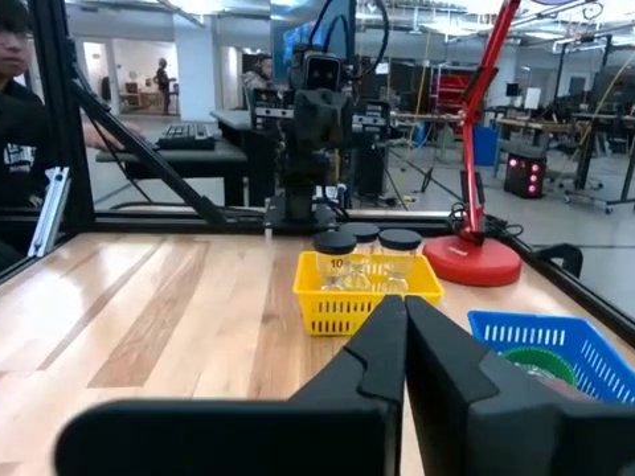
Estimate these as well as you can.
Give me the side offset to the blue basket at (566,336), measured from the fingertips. 17.8 centimetres right, roughly.
